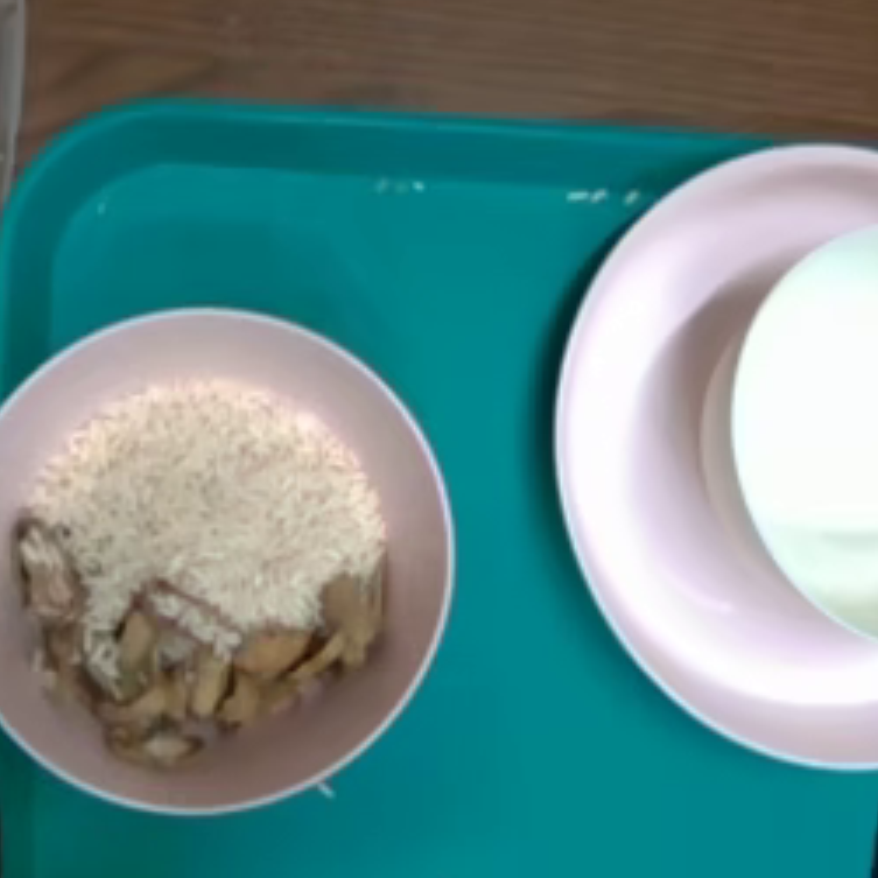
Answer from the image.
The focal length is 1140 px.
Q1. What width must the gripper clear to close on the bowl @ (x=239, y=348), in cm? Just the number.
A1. 12.0

